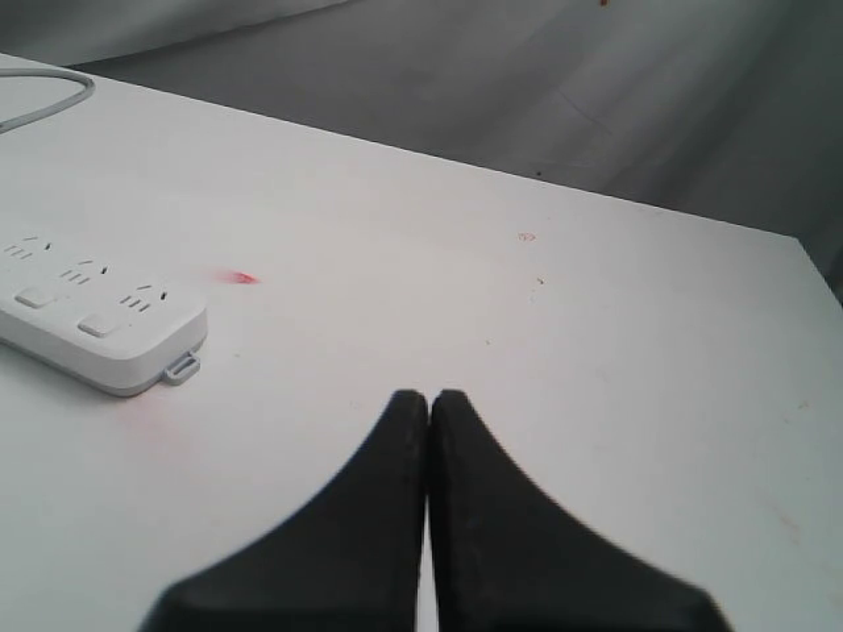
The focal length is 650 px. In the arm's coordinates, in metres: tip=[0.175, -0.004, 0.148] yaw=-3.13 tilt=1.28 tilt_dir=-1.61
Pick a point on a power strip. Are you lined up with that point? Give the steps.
Power strip: pixel (121, 329)
Where the gripper would land if it went straight down: below the picture
Offset right in the picture: about -0.132 m
Offset up in the picture: about 0.182 m
Picture right, in the arm's axes = (cos(yaw), sin(yaw)) = (cos(-3.13), sin(-3.13)) = (-1.000, -0.012)
Picture up, in the arm's axes = (-sin(yaw), cos(yaw)) = (0.012, -1.000)
Move = offset right * picture right + offset up * picture up = -0.132 * (-1.000, -0.012) + 0.182 * (0.012, -1.000) = (0.134, -0.180) m
Goal = tip + move = (0.175, -0.004) + (0.134, -0.180) = (0.309, -0.184) m
Length of the move = sqrt(0.134^2 + (-0.180)^2) = 0.224 m
Lined up (within 0.02 m)? 0.224 >= 0.02, so no
